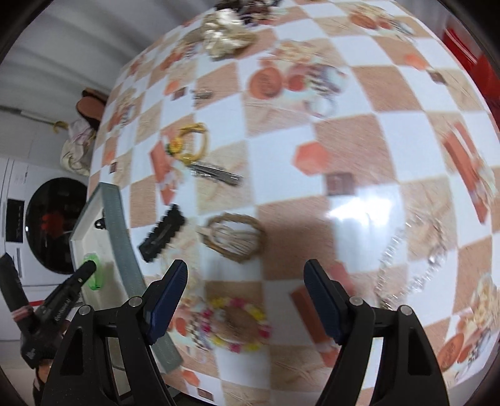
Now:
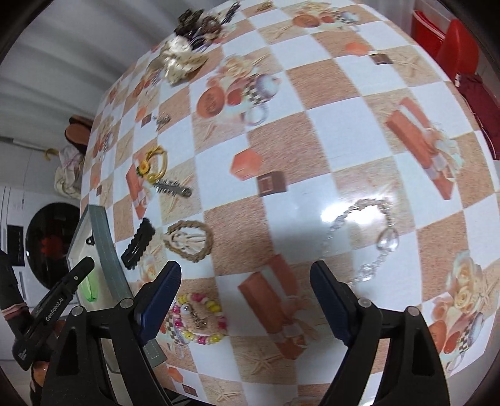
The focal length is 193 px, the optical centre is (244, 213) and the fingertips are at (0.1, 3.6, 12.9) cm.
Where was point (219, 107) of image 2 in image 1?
[276, 90]
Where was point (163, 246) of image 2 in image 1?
[197, 240]
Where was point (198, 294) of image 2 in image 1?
[240, 299]
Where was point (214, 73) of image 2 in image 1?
[268, 53]
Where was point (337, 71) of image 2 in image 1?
[400, 80]
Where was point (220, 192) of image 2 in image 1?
[279, 185]
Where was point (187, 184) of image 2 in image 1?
[235, 170]
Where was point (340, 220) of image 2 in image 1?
[402, 232]
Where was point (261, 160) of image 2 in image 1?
[329, 157]
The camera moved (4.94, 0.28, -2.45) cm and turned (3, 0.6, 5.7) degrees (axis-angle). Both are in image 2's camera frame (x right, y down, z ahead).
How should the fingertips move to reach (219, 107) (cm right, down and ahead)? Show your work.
In image 1: (276, 90)
Lens distortion: too large to triangulate
Estimated depth ≈ 20.1 cm
Right of the camera ≈ -3.0 cm
Down from the camera ≈ -12.4 cm
Offset = (right, down, depth) - fingertips = (-3.0, -12.4, 20.1) - (0.1, 3.6, 12.9) = (-3.1, -16.0, 7.2) cm
Would closing now pinch that exact spot? no
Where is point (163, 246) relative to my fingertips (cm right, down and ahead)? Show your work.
In image 1: (197, 240)
Lens distortion: too large to triangulate
Estimated depth ≈ 21.3 cm
Right of the camera ≈ -9.7 cm
Down from the camera ≈ 4.0 cm
Offset = (right, down, depth) - fingertips = (-9.7, 4.0, 21.3) - (0.1, 3.6, 12.9) = (-9.8, 0.4, 8.4) cm
Would closing now pinch that exact spot? no
